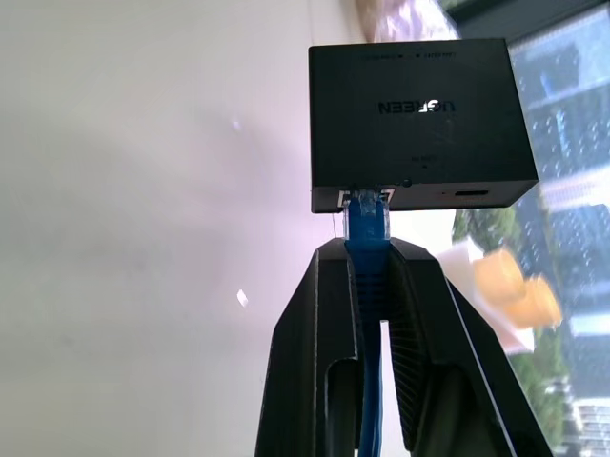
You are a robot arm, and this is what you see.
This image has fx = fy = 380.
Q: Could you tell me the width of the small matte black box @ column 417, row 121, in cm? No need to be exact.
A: 5 centimetres
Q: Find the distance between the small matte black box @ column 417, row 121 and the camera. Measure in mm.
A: That's 98 millimetres.
